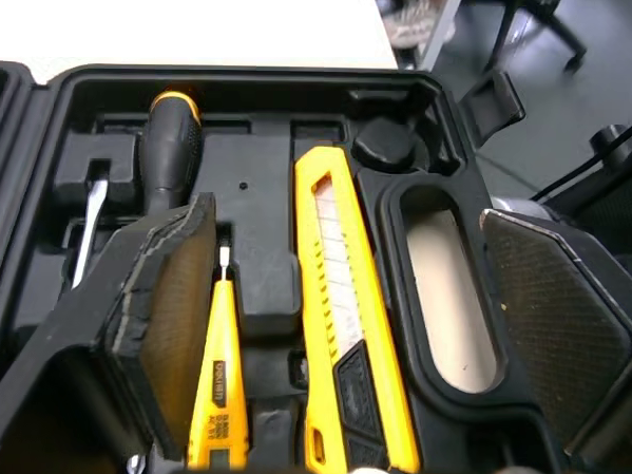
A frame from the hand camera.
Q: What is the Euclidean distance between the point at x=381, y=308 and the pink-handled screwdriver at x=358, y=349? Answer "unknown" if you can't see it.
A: unknown
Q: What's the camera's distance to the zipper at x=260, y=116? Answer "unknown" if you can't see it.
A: unknown
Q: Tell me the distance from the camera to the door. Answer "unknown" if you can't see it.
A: unknown
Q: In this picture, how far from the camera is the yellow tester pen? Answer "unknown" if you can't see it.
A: 13.8 cm
